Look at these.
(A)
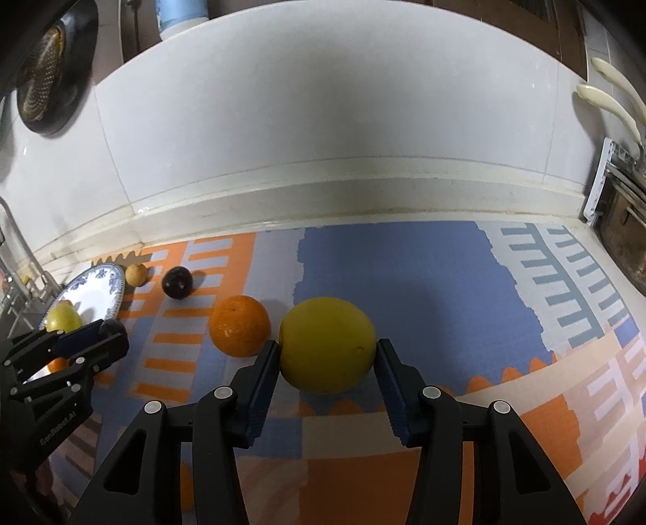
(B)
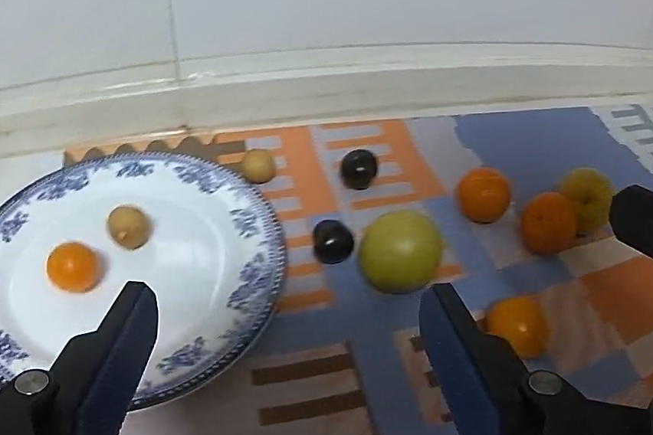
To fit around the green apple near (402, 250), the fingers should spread 5 centimeters.
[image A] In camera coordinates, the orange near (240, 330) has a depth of 14 centimeters.
